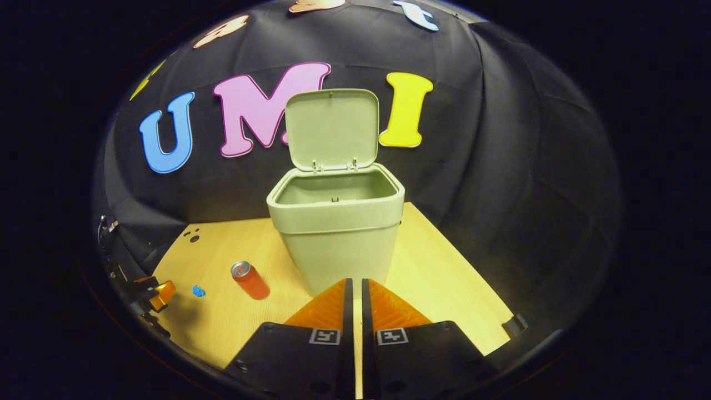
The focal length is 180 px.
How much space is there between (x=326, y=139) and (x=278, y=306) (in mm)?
434

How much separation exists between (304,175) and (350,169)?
0.324 feet

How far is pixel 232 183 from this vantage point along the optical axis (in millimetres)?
510

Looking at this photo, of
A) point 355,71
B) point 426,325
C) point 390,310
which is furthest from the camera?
point 355,71

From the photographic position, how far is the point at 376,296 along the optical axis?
0.364 ft

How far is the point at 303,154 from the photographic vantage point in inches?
13.71

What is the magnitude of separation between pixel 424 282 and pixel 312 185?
37.3 centimetres

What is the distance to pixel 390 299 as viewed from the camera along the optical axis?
10.6 cm

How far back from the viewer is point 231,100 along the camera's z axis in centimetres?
32.4

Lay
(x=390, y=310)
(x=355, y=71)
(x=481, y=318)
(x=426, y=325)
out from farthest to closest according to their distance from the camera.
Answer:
(x=355, y=71) → (x=481, y=318) → (x=390, y=310) → (x=426, y=325)

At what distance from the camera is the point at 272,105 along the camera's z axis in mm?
380

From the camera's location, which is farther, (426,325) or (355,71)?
(355,71)

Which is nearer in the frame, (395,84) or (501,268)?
(395,84)

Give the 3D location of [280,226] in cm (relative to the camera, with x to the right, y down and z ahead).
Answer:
(-9.9, 3.2, 22.2)

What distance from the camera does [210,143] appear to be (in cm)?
38.8

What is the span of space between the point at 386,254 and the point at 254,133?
19.30 inches

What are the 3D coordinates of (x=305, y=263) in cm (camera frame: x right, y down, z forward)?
(-7.8, 10.3, 26.5)

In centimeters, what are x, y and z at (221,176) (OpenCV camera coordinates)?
(-45.4, -11.2, 48.0)

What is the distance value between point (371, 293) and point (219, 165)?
1.989ft

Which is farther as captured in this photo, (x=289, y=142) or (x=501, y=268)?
(x=501, y=268)

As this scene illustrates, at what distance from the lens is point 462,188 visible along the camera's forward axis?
27.18 inches

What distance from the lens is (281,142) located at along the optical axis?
1.510ft

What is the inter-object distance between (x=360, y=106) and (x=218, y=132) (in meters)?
0.428
